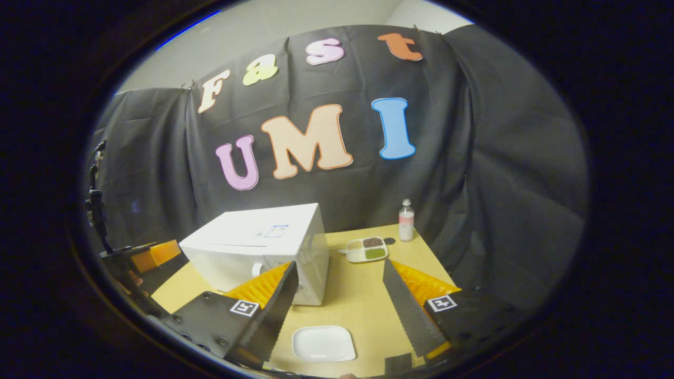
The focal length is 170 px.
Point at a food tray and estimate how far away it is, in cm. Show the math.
Location: (367, 249)
Endpoints: (344, 252), (387, 247)
Apparent size = √((387 - 344)² + (252 - 247)²) = 43 px
True size ≈ 16.7 cm
Depth = focal length × true size / apparent size = 170 × 16.7 / 43 = 66.0 cm
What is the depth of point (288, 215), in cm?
49.0
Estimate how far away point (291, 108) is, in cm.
65.5
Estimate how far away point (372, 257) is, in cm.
56.3
